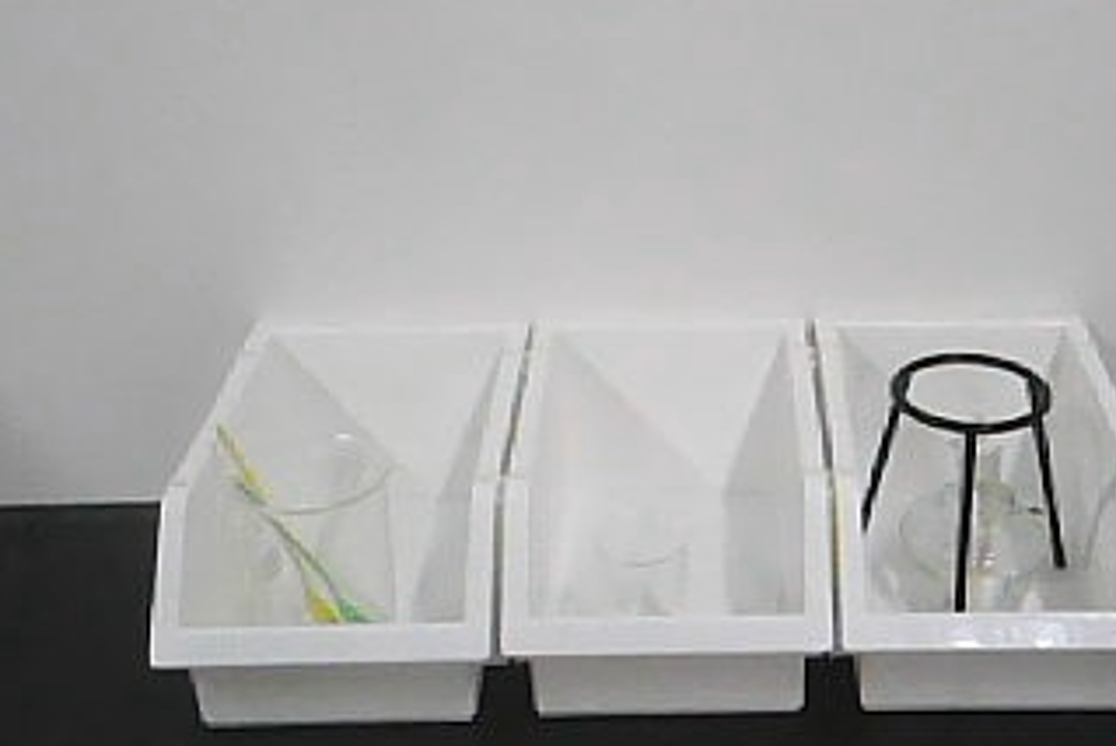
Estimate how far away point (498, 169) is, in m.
0.939
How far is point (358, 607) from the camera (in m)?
0.911
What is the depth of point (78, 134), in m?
0.930
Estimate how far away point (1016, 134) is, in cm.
93.7
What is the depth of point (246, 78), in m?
0.911
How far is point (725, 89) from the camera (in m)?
0.925
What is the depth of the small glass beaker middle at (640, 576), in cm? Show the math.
Edges: (592, 576), (687, 576)
Actual size ≈ 5.1 cm
Size in pixels = 687 - 592 = 95 px
Focal length ≈ 1720 px
Depth = focal length · actual size / size in pixels = 1720 · 5.1 / 95 = 92.3 cm
